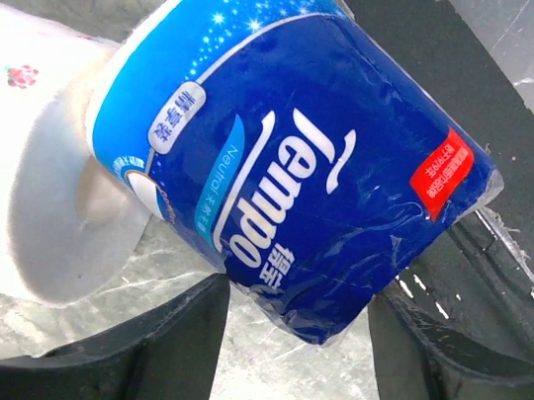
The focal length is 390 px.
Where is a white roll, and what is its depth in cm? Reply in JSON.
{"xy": [71, 226], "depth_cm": 14.3}
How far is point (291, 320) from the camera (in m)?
0.132
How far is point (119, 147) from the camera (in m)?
0.123
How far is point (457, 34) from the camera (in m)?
0.207
